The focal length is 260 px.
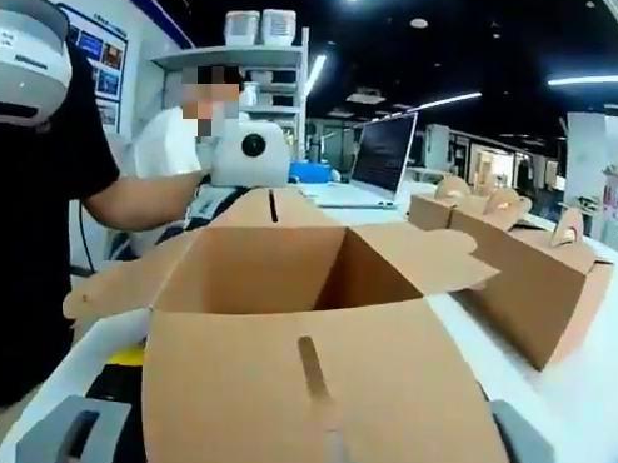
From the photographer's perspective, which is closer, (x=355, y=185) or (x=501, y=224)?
(x=501, y=224)

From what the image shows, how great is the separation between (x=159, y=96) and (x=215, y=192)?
287.5 cm

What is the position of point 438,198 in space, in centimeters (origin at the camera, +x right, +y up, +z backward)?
(17.6, 4.3, -32.6)

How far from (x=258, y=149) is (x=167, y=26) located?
10.545ft

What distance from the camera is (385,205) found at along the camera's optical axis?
2.160ft

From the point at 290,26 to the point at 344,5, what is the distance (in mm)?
996

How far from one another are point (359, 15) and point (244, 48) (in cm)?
165.4

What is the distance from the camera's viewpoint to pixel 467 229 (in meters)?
0.249

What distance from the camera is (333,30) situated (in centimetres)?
281.0

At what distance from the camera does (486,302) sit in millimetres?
209

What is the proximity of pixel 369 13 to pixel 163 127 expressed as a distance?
9.802 feet

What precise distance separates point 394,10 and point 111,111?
3.089 metres

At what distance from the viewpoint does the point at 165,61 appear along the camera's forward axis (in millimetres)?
1952

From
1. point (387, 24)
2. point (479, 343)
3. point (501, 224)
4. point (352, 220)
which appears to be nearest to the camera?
point (479, 343)

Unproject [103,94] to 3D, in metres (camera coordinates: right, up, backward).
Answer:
(-1.563, 1.059, -1.358)

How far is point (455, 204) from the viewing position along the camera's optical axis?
28.8 centimetres

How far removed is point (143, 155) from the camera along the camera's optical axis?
702mm

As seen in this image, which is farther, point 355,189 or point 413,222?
point 355,189

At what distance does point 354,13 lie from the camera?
2.318 m

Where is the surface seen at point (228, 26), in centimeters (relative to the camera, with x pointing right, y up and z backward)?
(-69.6, 187.6, -179.2)

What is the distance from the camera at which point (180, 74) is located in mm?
2423

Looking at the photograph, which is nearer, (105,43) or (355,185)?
(355,185)

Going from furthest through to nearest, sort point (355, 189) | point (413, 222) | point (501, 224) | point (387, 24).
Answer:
point (387, 24), point (355, 189), point (413, 222), point (501, 224)
